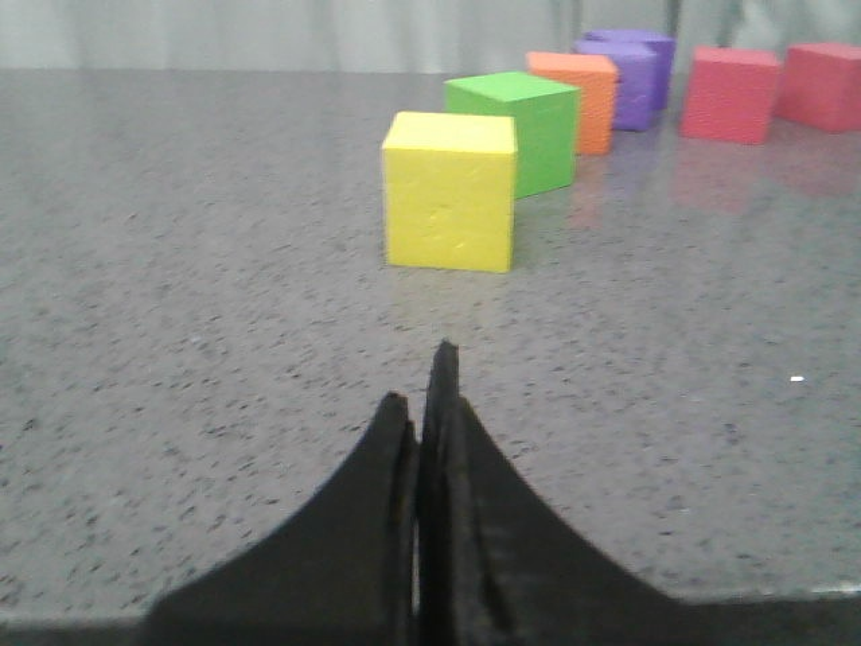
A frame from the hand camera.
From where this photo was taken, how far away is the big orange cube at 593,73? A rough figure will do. The depth is 45 centimeters.
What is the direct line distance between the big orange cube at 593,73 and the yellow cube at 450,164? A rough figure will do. They're about 21 centimeters apart.
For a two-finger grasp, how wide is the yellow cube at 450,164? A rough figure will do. Looks like 6 centimeters.
